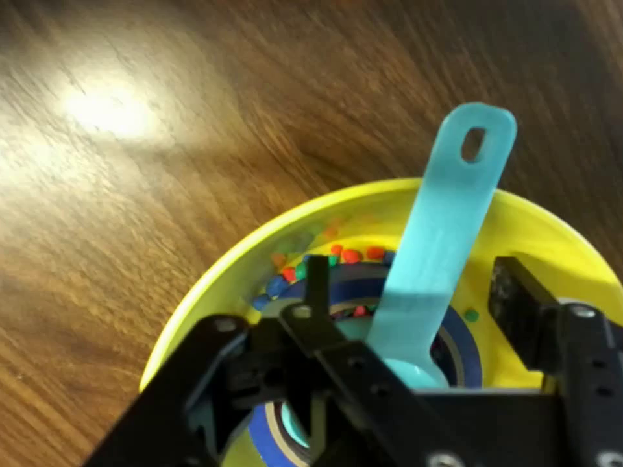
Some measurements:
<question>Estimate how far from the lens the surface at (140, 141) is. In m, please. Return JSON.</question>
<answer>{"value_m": 0.192}</answer>
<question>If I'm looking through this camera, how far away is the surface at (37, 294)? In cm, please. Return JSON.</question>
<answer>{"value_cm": 19.8}</answer>
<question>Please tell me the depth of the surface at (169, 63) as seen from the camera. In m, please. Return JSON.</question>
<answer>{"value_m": 0.188}</answer>
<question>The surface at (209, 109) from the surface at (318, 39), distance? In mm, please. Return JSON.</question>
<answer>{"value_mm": 53}</answer>
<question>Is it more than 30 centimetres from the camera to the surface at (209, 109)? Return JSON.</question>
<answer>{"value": false}</answer>
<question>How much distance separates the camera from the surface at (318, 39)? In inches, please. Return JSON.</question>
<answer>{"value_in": 7.6}</answer>
